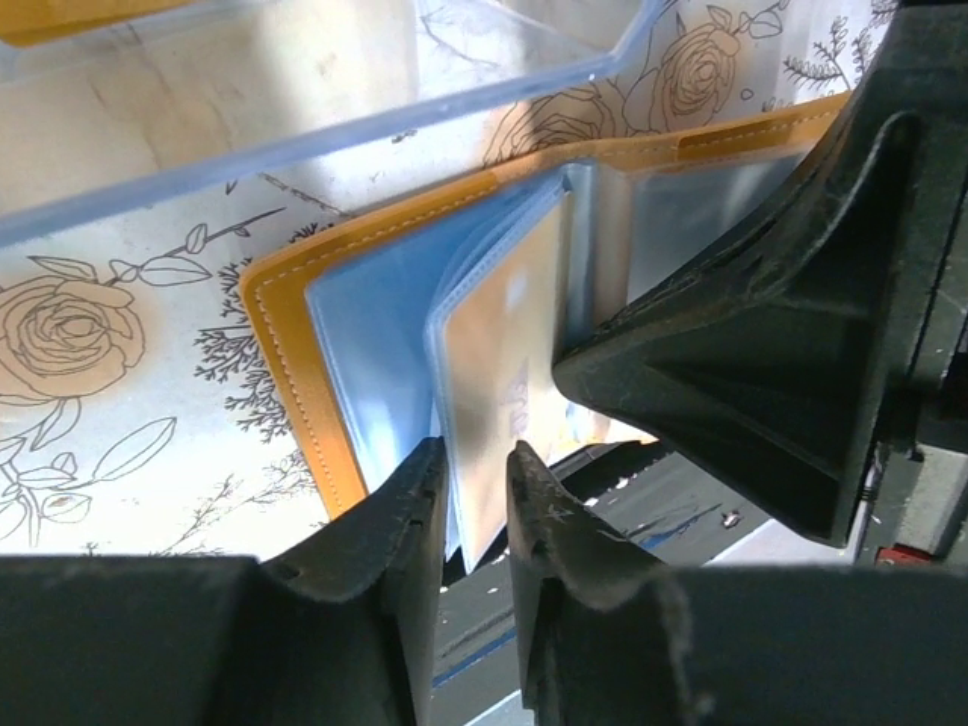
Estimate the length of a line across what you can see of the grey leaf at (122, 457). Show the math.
Actual size ≈ 2.0 cm
Edge pixels: (92, 478), (174, 424)
Size in the image = √((174 − 92)² + (478 − 424)²) = 98 px
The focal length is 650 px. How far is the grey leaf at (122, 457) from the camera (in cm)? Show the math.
Distance from the camera = focal length × actual size ÷ size in the image = 650 × 2.0 ÷ 98 = 13.3 cm
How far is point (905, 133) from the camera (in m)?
0.079
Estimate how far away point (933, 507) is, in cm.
10.4
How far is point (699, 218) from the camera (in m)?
0.156
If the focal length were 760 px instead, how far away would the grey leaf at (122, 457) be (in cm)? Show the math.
Distance from the camera = focal length × actual size ÷ size in the image = 760 × 2.0 ÷ 98 = 15.5 cm
